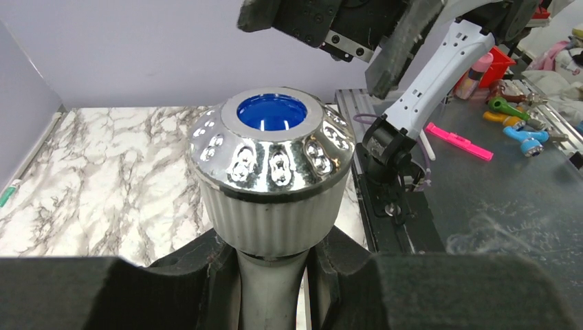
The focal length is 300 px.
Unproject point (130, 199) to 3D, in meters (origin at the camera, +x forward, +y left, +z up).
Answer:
(0.595, 0.330, -0.063)

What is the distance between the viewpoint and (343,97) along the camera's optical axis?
0.82m

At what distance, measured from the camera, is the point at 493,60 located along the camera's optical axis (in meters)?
0.82

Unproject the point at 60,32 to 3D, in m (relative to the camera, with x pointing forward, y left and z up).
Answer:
(0.667, 0.529, 0.307)

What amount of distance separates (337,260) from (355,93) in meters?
0.81

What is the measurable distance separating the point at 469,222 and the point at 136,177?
687 millimetres

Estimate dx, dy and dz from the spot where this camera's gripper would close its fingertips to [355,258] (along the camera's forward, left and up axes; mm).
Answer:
(-72, -23, -5)

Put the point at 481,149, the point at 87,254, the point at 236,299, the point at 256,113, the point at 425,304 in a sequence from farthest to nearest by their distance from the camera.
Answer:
the point at 481,149
the point at 87,254
the point at 236,299
the point at 256,113
the point at 425,304

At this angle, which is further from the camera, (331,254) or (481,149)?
(481,149)

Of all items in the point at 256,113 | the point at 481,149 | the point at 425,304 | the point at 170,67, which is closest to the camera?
the point at 425,304

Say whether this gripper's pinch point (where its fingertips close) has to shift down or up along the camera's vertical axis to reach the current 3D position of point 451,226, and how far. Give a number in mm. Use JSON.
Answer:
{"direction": "down", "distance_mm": 93}

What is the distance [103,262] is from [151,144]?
735 mm

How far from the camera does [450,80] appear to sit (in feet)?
1.57

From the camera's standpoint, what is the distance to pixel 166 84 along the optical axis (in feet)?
2.57

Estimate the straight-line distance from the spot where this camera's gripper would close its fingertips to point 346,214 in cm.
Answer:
45.5

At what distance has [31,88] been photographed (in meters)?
0.71

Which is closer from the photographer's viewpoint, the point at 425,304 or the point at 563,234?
the point at 425,304

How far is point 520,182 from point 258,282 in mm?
749

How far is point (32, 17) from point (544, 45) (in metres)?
2.78

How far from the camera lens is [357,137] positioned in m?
0.72

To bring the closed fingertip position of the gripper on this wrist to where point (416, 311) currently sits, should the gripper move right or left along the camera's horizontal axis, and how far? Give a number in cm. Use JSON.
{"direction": "right", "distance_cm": 2.0}

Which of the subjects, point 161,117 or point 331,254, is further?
point 161,117

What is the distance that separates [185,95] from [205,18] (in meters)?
0.22

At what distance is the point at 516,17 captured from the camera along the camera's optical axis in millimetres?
417

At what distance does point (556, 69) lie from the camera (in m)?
1.90

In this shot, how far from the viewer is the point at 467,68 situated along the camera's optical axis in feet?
1.54

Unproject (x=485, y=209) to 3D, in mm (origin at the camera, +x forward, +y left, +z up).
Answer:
(597, -387, -83)
